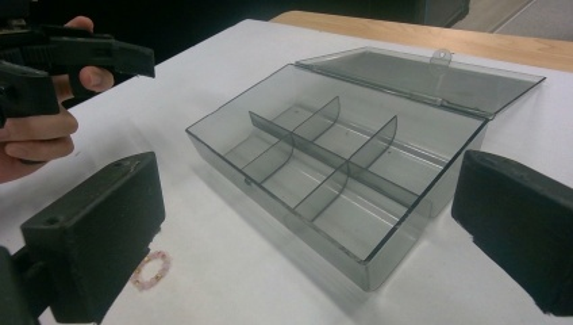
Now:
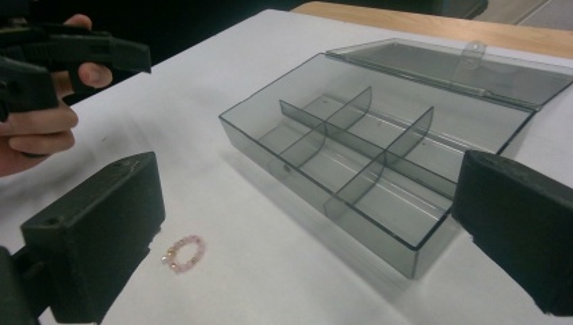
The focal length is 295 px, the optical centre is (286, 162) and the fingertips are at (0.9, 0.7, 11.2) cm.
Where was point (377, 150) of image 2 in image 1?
[340, 161]
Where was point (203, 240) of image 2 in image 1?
[169, 256]
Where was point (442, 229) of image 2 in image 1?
[398, 240]
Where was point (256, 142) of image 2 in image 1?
[219, 156]
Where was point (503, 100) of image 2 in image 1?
[458, 109]
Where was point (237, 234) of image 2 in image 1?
[202, 249]
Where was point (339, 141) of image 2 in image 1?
[306, 152]
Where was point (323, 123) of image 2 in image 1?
[290, 135]
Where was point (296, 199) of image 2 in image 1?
[263, 212]
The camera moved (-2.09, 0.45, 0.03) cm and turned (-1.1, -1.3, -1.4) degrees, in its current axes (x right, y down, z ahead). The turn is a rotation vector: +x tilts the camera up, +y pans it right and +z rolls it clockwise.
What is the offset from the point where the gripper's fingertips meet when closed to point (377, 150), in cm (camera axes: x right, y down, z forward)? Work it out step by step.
Same point in image 1: (340, 161)
Lens distortion: small
With the camera's turn undone = (340, 161) rotated by (1.1, 1.3, 1.4) degrees = (347, 157)
Shift in x = 347 − 377 = -30 px
Pixels from centre = 347 − 286 = 61 px
Depth = (focal length × move right − pixels from centre × move ahead) ÷ shift = (295 × (-2.09) − 61 × 0.03) ÷ (-30) = (-616.55 − 1.83) ÷ (-30) = -618.38 ÷ (-30) = 20.6 cm
Right of the camera = (x − centre x) × depth ÷ focal length = (377 − 286) × 20.6 ÷ 295 = 6.4 cm
Down from the camera = (y − centre y) × depth ÷ focal length = (150 − 162) × 20.6 ÷ 295 = -0.8 cm
Offset = (right, down, depth) − fingertips = (6.4, -0.8, 20.6) − (0.9, 0.7, 11.2) = (5.5, -1.5, 9.4) cm
If I closed now, would that point be between the fingertips? no
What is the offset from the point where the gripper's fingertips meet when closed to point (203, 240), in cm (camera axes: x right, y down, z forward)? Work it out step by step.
Same point in image 1: (169, 256)
Lens distortion: small
With the camera's turn undone = (169, 256) rotated by (1.1, 1.3, 1.4) degrees = (175, 246)
Shift in x = 175 − 203 = -28 px
Pixels from centre = 175 − 286 = -111 px
Depth = (focal length × move right − pixels from centre × move ahead) ÷ shift = (295 × (-2.09) − (-111) × 0.03) ÷ (-28) = (-616.55 − (-3.33)) ÷ (-28) = -613.22 ÷ (-28) = 21.9 cm
Right of the camera = (x − centre x) × depth ÷ focal length = (203 − 286) × 21.9 ÷ 295 = -6.2 cm
Down from the camera = (y − centre y) × depth ÷ focal length = (240 − 162) × 21.9 ÷ 295 = 5.8 cm
Offset = (right, down, depth) − fingertips = (-6.2, 5.8, 21.9) − (0.9, 0.7, 11.2) = (-7.1, 5.1, 10.7) cm
If I closed now, would that point be between the fingertips? no
